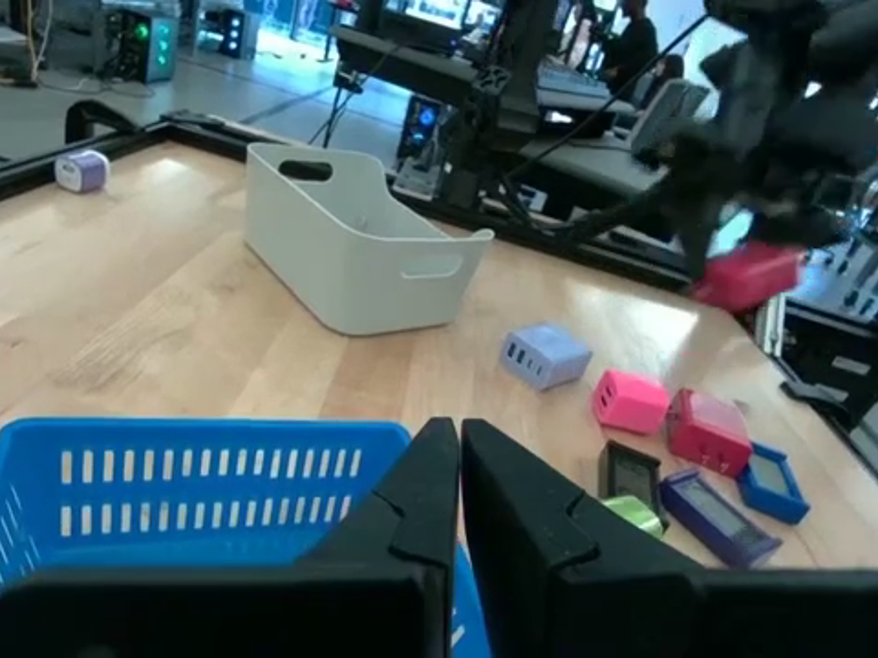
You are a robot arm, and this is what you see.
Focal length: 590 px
1. To push the red block at (708, 426) off the nearer of the photo's left and right edges, which side of it do I poke, right or left?
Left
2. From the camera's view, to sweep the red block at (708, 426) away from the gripper, do you sweep to the right?
Yes
